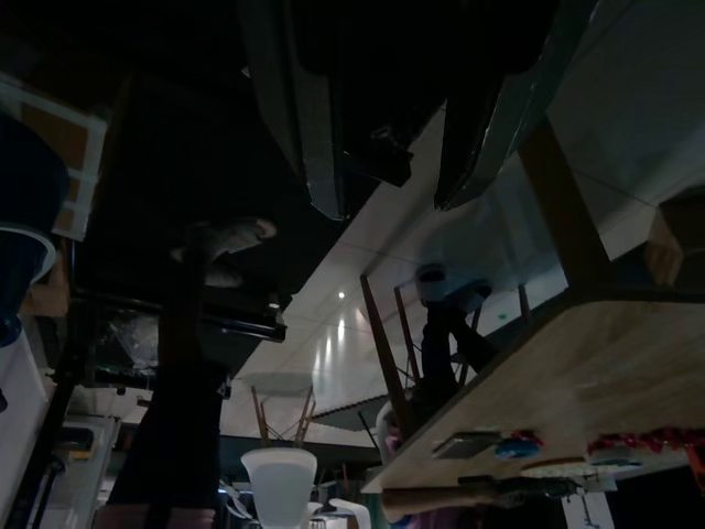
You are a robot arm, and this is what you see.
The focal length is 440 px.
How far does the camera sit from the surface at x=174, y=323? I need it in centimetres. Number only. 118.9
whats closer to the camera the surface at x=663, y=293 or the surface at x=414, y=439 surface at x=663, y=293
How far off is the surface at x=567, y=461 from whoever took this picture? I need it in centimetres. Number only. 89.1
